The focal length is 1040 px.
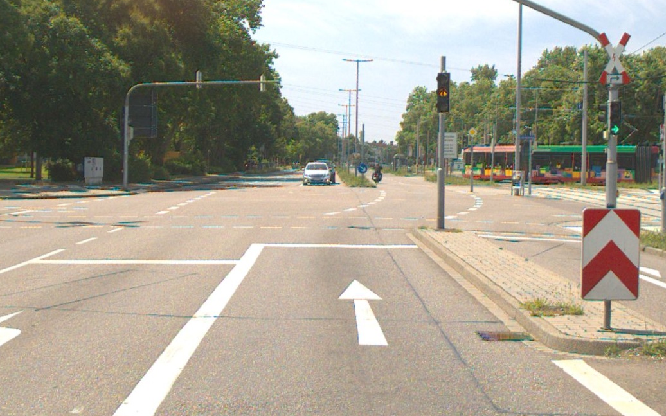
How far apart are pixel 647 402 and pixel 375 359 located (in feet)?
7.27

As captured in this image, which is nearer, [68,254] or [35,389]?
[35,389]

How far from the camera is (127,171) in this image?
62931 mm

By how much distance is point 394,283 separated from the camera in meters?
13.1

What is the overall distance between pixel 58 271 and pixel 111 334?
576 centimetres

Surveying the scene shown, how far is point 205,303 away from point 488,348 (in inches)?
143

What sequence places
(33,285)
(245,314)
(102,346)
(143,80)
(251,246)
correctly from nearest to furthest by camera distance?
1. (102,346)
2. (245,314)
3. (33,285)
4. (251,246)
5. (143,80)

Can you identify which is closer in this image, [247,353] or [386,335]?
[247,353]

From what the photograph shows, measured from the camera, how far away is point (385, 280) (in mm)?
13581

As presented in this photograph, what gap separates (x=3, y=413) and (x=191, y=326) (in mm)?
3373

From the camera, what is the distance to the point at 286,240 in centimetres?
2016

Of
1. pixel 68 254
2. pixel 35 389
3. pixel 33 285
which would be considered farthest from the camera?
pixel 68 254

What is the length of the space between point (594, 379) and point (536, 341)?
63.3 inches

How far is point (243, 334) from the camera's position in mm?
9232

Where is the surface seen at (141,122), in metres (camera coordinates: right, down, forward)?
(-11.64, -4.95, 63.00)

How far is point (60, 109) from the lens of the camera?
56705mm

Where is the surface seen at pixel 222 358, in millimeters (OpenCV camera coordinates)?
(-851, 1102, 8041)

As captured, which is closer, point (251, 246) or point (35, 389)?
point (35, 389)

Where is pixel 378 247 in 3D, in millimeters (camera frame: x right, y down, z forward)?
(811, 673, 18345)

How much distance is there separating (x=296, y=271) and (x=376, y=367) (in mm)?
6873

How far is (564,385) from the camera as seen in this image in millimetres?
7409

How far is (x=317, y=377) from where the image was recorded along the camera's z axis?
748 cm

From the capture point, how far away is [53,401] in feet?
22.0
